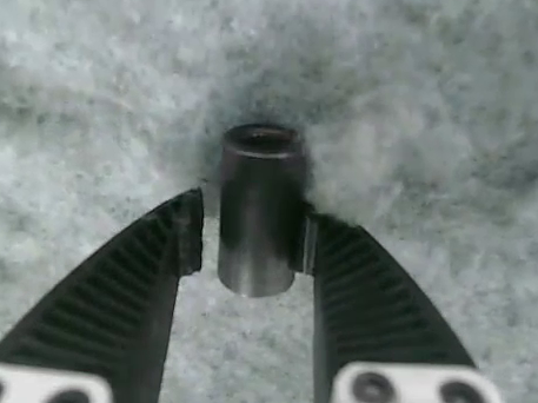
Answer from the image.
**In this picture, how far from the camera is the black sleeve at (x=259, y=209) in cm? A rough figure will do. Return JSON.**
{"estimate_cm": 11}

**How broad is the black sleeve at (x=259, y=209) in cm? A rough figure will do. Return JSON.**
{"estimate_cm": 2}

**Whats the length of the black sleeve at (x=259, y=209)
(Unit: cm) A rough figure will do. Return JSON.**
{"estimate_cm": 4}

